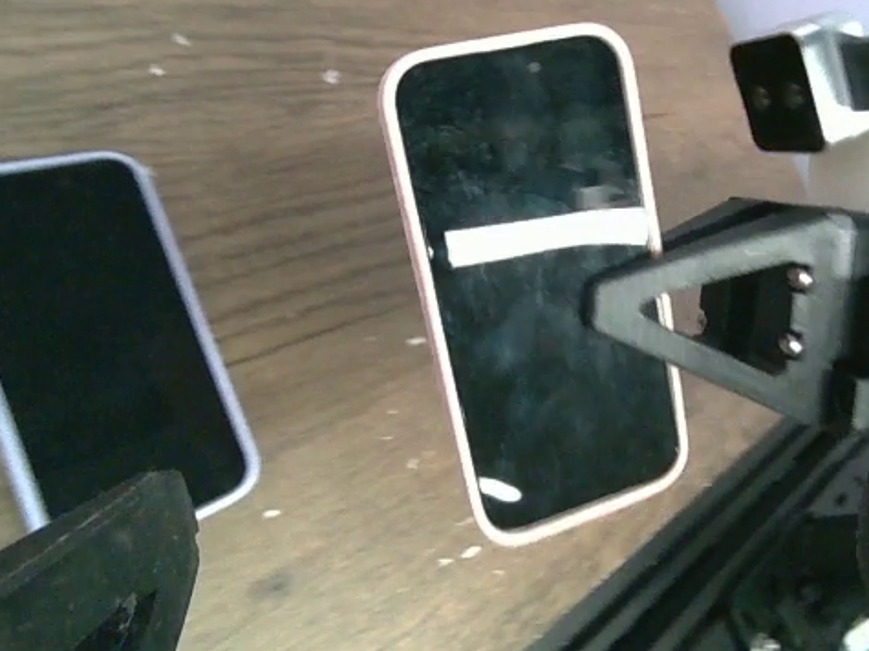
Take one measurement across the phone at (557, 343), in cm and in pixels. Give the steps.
Actual size ≈ 14.6 cm
Opposite edges: (496, 37), (592, 517)
Size in pixels = √((592 − 496)² + (517 − 37)²) = 490 px
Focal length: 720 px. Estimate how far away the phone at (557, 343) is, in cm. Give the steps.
Depth = focal length × actual size / size in pixels = 720 × 14.6 / 490 = 21.5 cm
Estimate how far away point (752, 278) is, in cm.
24.0
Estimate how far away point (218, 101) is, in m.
0.344
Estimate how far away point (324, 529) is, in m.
0.304
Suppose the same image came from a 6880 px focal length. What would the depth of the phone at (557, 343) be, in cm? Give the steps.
Depth = focal length × actual size / size in pixels = 6880 × 14.6 / 490 = 205.0 cm
